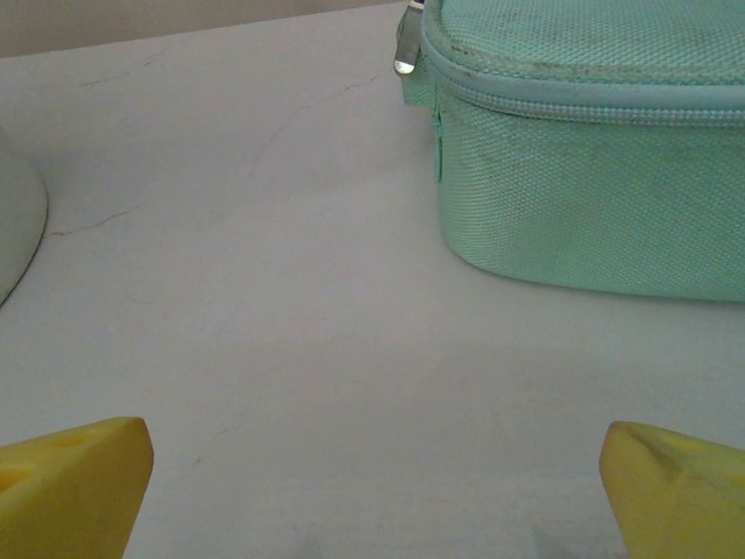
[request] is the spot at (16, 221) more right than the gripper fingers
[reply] no
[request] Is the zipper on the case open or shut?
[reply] It looks shut
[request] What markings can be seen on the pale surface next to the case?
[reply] It has a few thin, reddish-brown lines that look like cracks.
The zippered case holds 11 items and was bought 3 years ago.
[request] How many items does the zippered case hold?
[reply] 11 items
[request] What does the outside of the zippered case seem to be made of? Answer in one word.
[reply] Fabric
